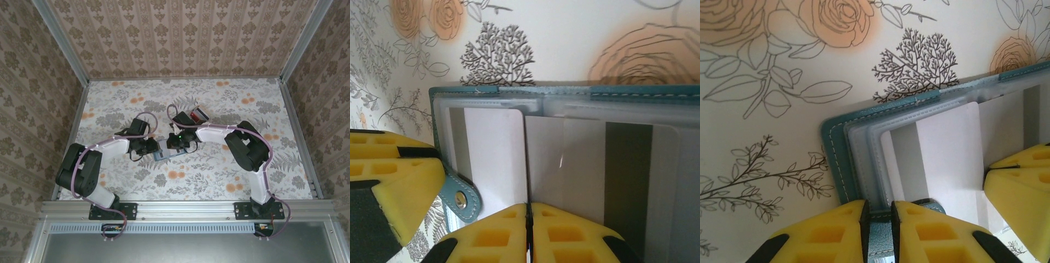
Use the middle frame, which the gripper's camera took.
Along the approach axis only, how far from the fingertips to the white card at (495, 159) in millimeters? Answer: Looks like 15 mm.
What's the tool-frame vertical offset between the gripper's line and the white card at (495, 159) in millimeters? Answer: It's 18 mm up.
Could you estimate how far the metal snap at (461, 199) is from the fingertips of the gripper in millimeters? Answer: Estimated at 44 mm.
